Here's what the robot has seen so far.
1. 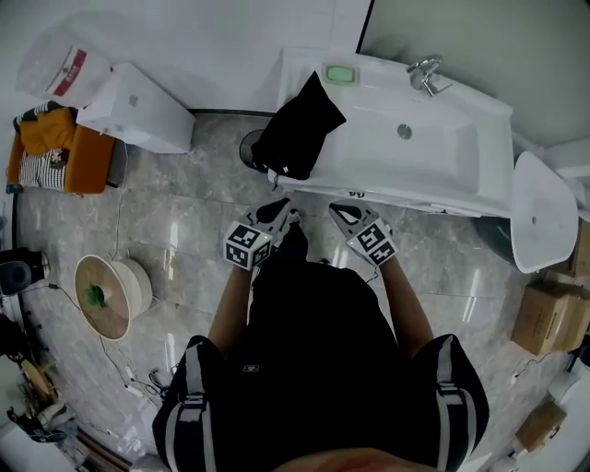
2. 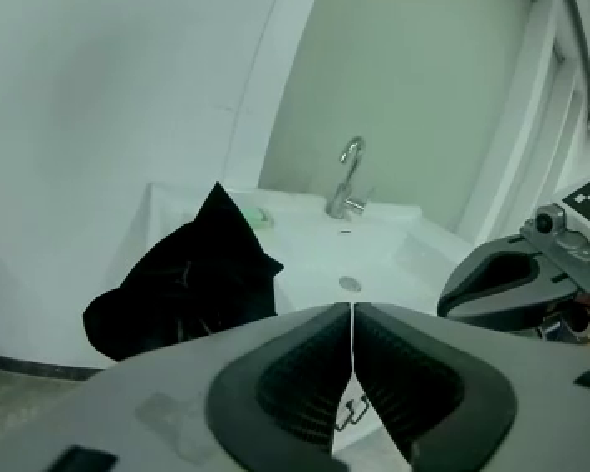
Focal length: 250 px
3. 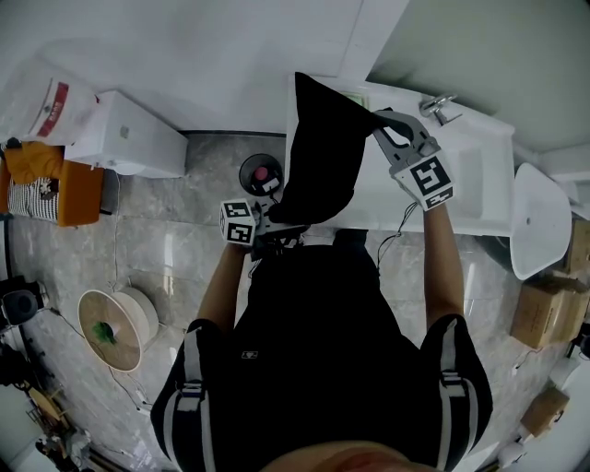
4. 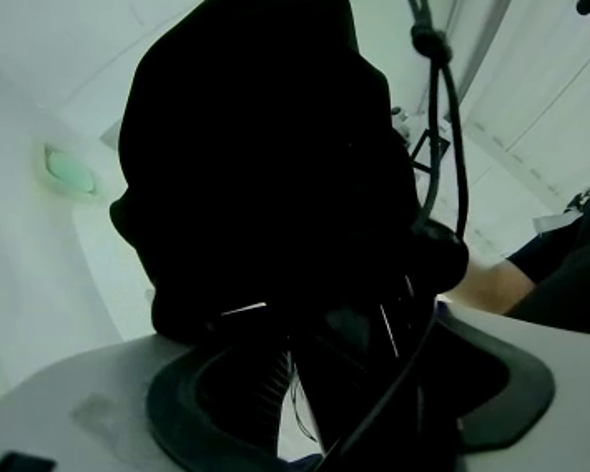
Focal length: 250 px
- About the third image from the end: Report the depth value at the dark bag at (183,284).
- Approximately 26.5 centimeters.
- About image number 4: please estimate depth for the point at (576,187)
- Approximately 136.1 centimeters.
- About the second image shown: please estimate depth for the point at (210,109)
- Approximately 53.1 centimeters.
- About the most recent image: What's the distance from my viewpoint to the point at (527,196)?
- Approximately 184.8 centimeters.
